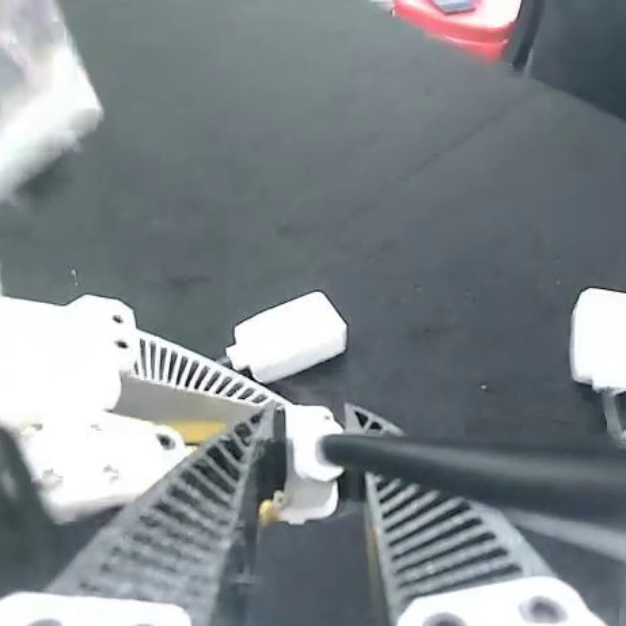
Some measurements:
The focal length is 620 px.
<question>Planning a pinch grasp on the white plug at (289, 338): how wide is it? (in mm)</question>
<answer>Approximately 33 mm.</answer>
